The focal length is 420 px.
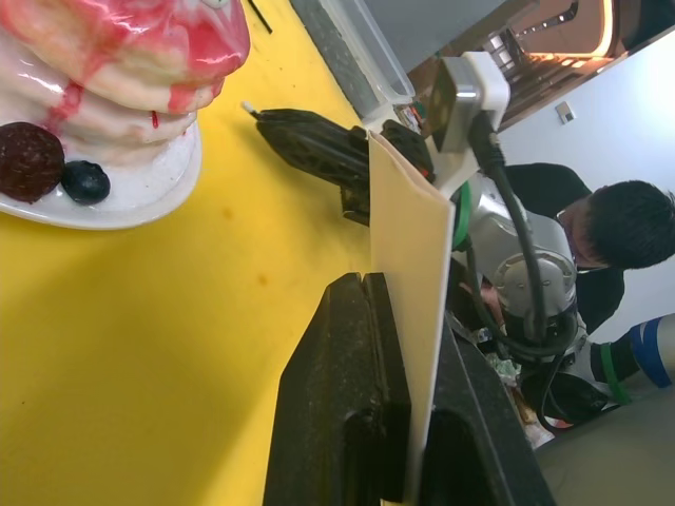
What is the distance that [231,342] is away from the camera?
6.31 inches

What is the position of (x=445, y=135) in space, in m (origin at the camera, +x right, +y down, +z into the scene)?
(0.055, -0.063, 0.217)

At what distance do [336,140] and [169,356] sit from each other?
6.09 inches

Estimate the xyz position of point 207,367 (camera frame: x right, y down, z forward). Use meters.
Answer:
(-0.047, 0.039, 0.145)

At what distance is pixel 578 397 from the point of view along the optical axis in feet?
1.082

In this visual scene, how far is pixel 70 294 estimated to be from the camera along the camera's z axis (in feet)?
0.389

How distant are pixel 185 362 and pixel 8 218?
0.066 metres

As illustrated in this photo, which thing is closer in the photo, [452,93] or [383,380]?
[383,380]

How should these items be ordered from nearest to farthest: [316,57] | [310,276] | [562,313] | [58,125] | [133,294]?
[58,125] < [133,294] < [310,276] < [562,313] < [316,57]

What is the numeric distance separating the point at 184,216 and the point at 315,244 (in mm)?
92

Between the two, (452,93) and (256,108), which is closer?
(452,93)

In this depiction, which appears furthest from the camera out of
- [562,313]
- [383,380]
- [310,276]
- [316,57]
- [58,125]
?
[316,57]

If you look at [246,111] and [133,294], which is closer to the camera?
[133,294]

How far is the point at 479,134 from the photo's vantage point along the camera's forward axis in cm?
20.0

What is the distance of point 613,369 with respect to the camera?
32.1cm

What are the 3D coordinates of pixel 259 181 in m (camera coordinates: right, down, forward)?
(-0.043, -0.040, 0.223)

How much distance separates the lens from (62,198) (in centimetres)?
11.3

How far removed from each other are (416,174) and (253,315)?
0.418 ft

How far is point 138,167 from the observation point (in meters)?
0.136

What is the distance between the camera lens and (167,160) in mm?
148

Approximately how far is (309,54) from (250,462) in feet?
1.290

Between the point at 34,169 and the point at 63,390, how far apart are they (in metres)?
0.057

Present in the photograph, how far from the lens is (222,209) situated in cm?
18.8
